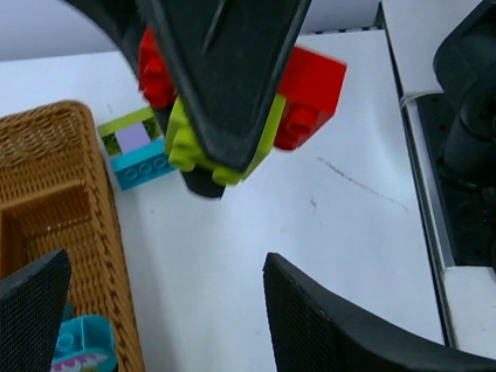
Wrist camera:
1. Relative to the wicker tray at [0, 193], how far left/right, up/down and forward/back is the red lego at [315, 76], using the camera's directions? [mm]
right 243 millimeters / up 25 millimeters / back 361 millimeters
2. width of the red lego at [315, 76] more than 30 millimeters? (Y/N)
N
